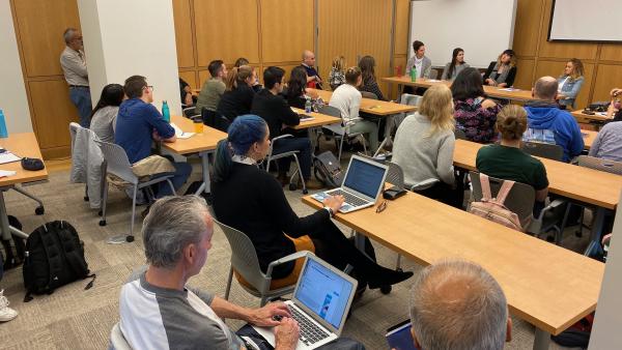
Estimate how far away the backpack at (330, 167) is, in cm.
445.7
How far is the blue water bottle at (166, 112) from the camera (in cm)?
489.1
